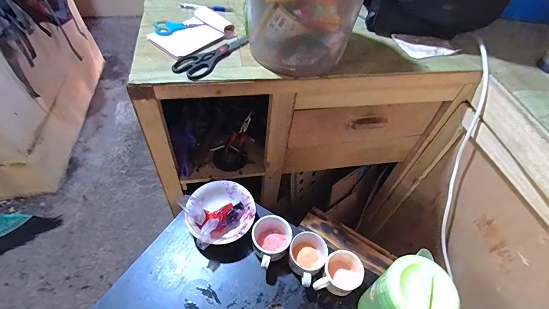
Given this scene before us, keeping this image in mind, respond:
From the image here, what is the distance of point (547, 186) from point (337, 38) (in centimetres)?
49.1

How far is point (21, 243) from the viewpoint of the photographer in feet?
4.169

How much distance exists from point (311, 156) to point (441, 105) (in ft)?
1.199

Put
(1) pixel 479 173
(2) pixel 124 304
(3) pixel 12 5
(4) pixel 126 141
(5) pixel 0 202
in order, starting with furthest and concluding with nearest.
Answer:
1. (4) pixel 126 141
2. (5) pixel 0 202
3. (3) pixel 12 5
4. (1) pixel 479 173
5. (2) pixel 124 304

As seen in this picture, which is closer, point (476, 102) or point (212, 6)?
point (476, 102)

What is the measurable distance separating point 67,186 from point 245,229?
1255 mm

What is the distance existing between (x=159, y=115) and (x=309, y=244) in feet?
1.429

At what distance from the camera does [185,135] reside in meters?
0.791

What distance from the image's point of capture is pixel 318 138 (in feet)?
2.612

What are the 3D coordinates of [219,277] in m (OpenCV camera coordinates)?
(-0.120, 0.266, 0.643)

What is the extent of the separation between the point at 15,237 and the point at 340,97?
4.804ft

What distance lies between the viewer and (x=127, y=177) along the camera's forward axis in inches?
60.62

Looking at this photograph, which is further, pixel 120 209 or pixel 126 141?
pixel 126 141

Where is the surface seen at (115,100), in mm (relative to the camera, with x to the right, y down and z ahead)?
(-1001, -339, 1873)

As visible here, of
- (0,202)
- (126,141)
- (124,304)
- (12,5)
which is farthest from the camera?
(126,141)

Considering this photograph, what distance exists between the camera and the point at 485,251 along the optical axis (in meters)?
0.735

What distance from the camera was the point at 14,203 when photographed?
1.376m

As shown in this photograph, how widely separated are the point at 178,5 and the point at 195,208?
0.528 meters

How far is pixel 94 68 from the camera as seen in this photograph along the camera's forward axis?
6.712ft

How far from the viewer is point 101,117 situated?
1.760m

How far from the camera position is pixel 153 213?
1405 mm

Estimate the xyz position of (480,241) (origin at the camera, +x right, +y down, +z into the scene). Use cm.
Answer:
(51.5, 21.7, 74.2)

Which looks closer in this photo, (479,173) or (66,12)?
(479,173)
